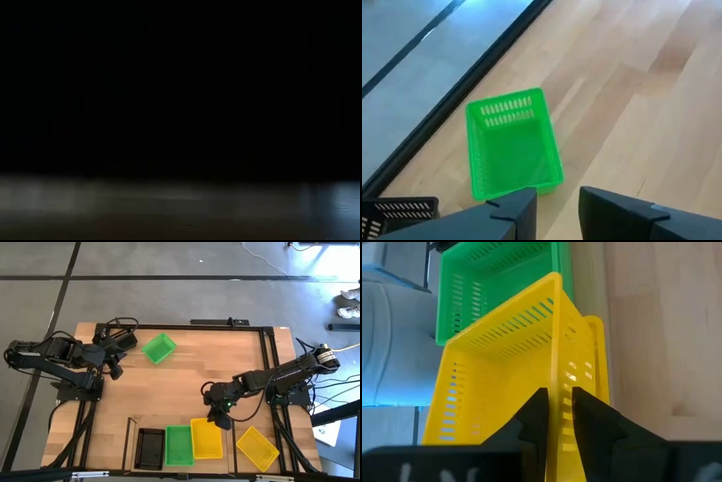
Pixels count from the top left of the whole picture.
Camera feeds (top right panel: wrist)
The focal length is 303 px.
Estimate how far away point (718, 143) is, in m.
0.41
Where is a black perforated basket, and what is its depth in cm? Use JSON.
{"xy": [393, 219], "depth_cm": 40.1}
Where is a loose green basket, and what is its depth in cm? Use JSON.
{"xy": [509, 148], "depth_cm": 44.6}
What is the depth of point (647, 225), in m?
0.07
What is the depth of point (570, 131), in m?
0.45
